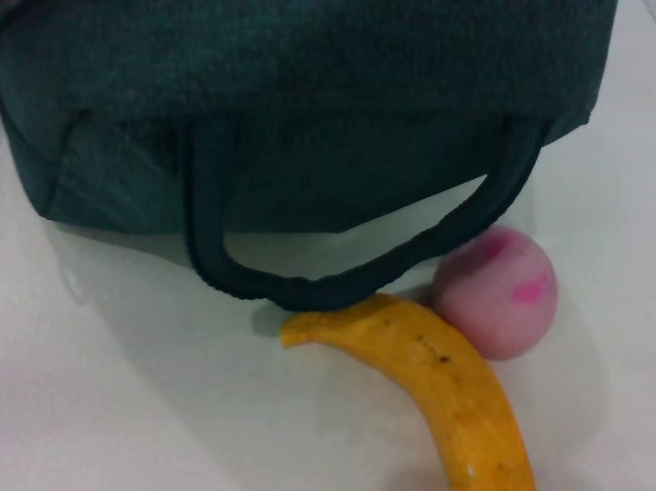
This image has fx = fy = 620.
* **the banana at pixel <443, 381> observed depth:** 276 mm
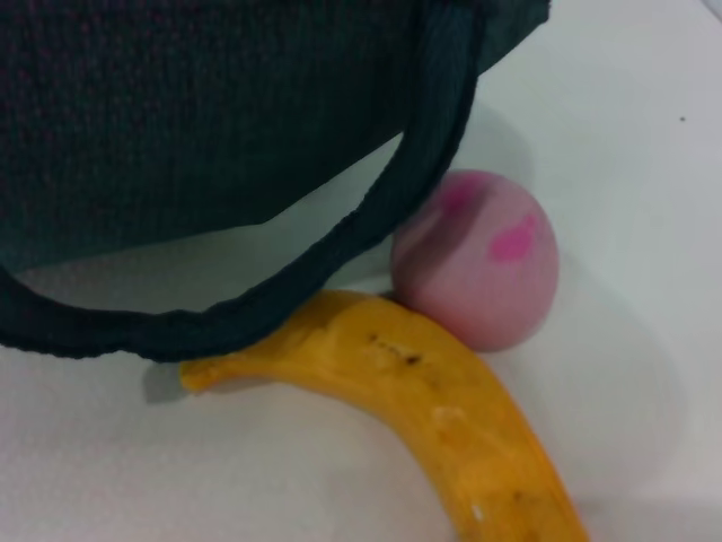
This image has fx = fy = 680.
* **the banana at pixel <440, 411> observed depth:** 206 mm
